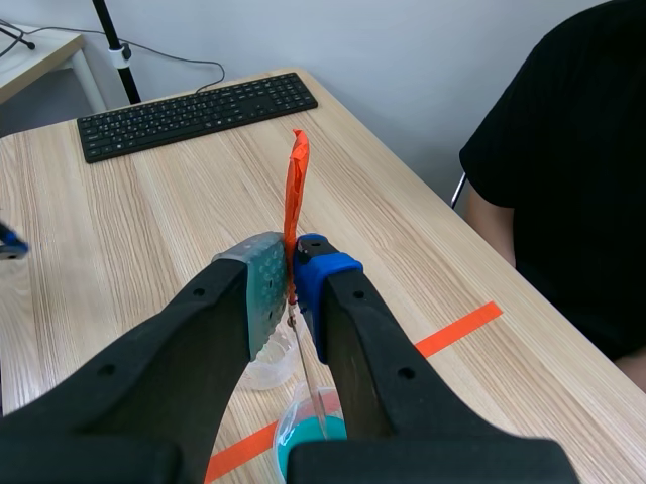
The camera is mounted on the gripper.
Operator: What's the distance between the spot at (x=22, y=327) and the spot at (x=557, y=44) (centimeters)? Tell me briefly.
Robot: Best guess: 73 cm.
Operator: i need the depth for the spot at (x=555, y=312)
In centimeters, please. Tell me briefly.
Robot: Looks like 49 cm.
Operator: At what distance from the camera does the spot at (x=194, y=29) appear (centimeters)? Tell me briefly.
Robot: The camera is 86 cm from the spot at (x=194, y=29).
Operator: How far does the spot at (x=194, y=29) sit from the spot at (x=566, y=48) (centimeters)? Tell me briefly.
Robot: Best guess: 74 cm.
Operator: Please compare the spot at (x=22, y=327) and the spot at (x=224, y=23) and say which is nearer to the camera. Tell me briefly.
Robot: The spot at (x=22, y=327) is closer.
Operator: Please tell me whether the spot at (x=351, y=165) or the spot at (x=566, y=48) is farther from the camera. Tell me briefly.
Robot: The spot at (x=351, y=165), it's more distant.
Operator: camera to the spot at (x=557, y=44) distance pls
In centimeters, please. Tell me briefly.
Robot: Around 49 cm.
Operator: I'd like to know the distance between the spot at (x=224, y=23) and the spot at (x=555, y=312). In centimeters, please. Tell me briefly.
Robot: About 83 cm.
